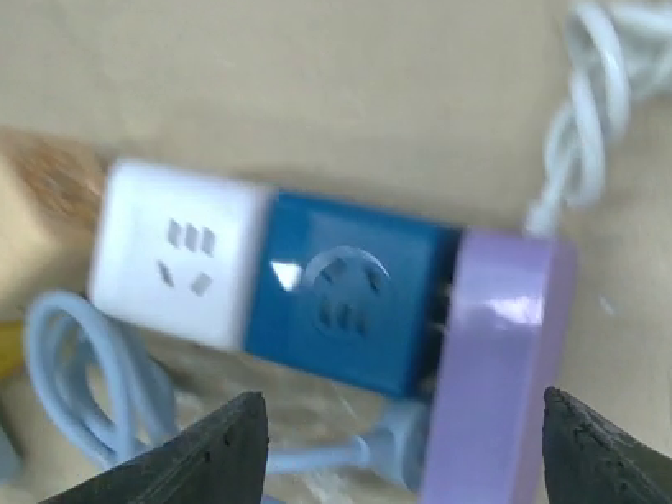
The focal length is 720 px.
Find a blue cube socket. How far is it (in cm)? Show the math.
Pixel: (355, 268)
Edges: (259, 274), (442, 315)
Span in pixels = sqrt((442 - 259)^2 + (315 - 274)^2) = 188 px
Actual span ≈ 6.2 cm
Depth = focal length * actual span / span in pixels = 720 * 6.2 / 188 = 23.7 cm
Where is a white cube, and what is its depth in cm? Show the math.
Pixel: (181, 224)
Edges: (160, 331), (194, 172)
Span in pixels = sqrt((194 - 160)^2 + (331 - 172)^2) = 163 px
Actual span ≈ 5.5 cm
Depth = focal length * actual span / span in pixels = 720 * 5.5 / 163 = 24.3 cm
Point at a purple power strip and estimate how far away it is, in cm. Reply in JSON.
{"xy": [516, 273], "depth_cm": 22.6}
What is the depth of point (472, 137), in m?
0.280
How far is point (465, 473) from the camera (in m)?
0.232
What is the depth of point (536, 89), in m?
0.273
